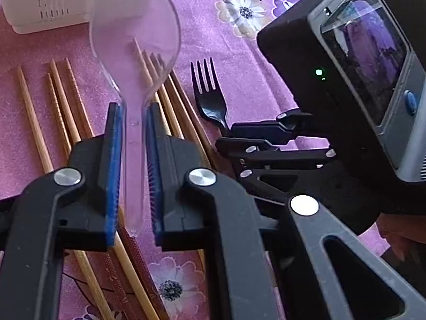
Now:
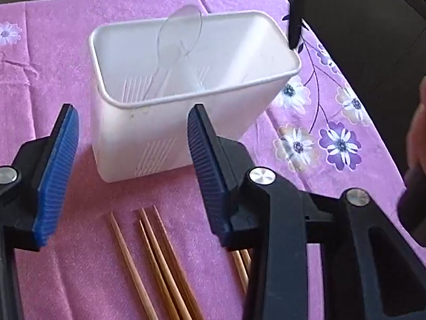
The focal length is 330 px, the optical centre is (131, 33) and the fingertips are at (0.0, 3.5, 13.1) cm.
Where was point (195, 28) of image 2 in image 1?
out of view
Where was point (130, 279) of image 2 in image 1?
[32, 141]
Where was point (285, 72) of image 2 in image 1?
out of view
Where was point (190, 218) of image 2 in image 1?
[107, 74]
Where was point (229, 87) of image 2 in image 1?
out of view
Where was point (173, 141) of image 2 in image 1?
out of view
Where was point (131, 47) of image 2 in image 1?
out of view
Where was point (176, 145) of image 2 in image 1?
out of view
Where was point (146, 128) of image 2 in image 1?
out of view
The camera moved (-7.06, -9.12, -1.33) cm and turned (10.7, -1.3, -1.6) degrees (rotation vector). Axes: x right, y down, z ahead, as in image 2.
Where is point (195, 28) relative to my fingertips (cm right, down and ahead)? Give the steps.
Same point in image 1: out of view, so can't triangulate
Depth by eye ≈ 23.7 cm
Right of the camera = (x - centre x) * depth / focal length = (195 - 131) * 23.7 / 330 = 4.6 cm
Down from the camera = (y - centre y) * depth / focal length = (28 - 33) * 23.7 / 330 = -0.4 cm
From the fingertips = (right, down, depth) - fingertips = (4.6, -0.4, 23.7) - (0.0, 3.5, 13.1) = (4.6, -3.9, 10.6) cm
Is that point where the fingertips would close? no
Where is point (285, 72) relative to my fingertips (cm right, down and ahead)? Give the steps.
Same point in image 1: out of view, so can't triangulate
Depth by eye ≈ 20.5 cm
Right of the camera ≈ 10.4 cm
Down from the camera ≈ 2.7 cm
From the fingertips = (right, down, depth) - fingertips = (10.4, 2.7, 20.5) - (0.0, 3.5, 13.1) = (10.4, -0.8, 7.4) cm
Is that point where the fingertips would close? no
